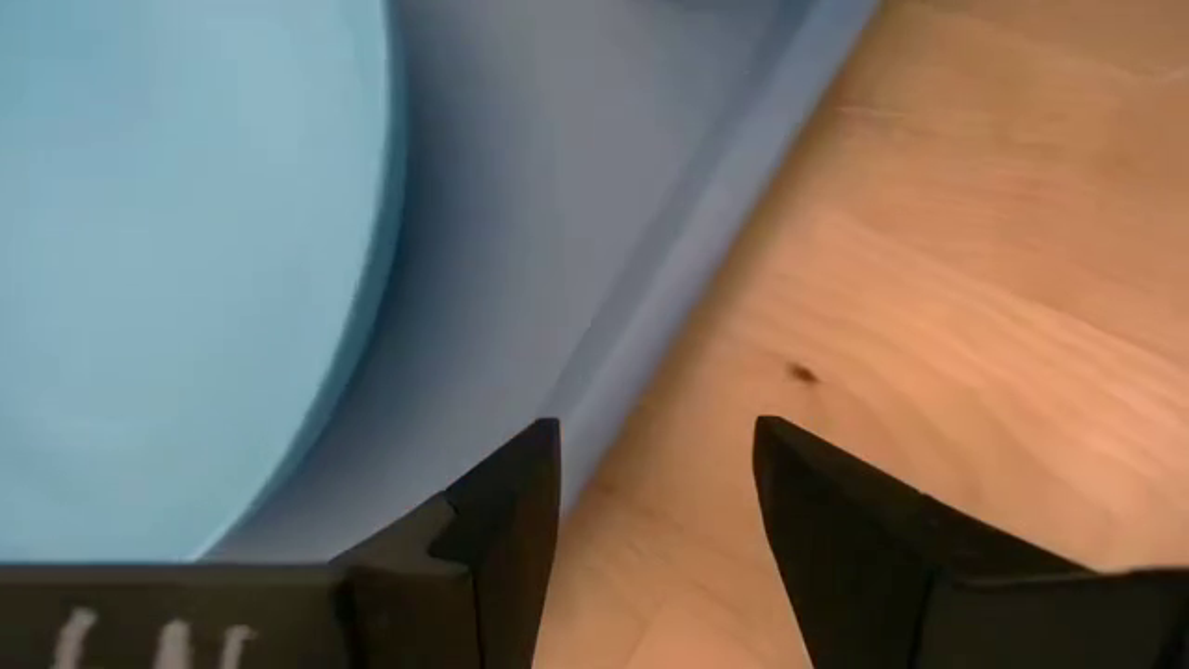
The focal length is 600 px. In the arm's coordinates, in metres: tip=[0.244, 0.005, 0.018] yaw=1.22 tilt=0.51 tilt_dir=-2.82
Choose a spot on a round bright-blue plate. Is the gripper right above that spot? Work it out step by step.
Round bright-blue plate: at (205, 121)
Going straight down, the gripper lands at: (688, 421)
Error right in the image: about -0.137 m
Error up in the image: about 0.084 m
Image right, in the arm's axes = (cos(yaw), sin(yaw)) = (cos(1.22), sin(1.22)) = (0.344, 0.939)
Image up, in the arm's axes = (-sin(yaw), cos(yaw)) = (-0.939, 0.344)
Move = error right * image right + error up * image up = -0.137 * (0.344, 0.939) + 0.084 * (-0.939, 0.344) = (-0.126, -0.100) m
New position = tip + move = (0.244, 0.005) + (-0.126, -0.100) = (0.118, -0.095) m
Distance to move = sqrt((-0.126)^2 + (-0.100)^2) = 0.161 m
Lined up (within 0.02 m)? 0.161 >= 0.02, so no
